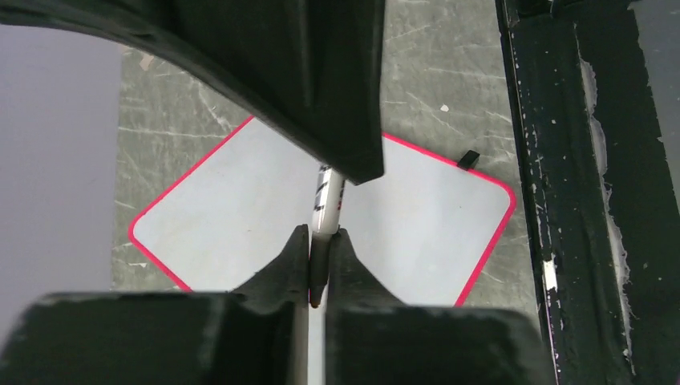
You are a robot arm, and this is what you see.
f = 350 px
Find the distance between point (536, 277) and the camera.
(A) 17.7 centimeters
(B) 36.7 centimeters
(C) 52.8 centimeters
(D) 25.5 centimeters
B
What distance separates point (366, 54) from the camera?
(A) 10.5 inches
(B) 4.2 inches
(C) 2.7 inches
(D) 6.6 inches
B
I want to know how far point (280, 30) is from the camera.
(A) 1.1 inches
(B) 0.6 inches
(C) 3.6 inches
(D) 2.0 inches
C
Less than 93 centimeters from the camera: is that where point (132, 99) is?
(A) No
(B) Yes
B
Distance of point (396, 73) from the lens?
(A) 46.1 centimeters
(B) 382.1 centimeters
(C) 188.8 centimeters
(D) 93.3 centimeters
A
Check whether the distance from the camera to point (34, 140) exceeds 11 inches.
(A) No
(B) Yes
B
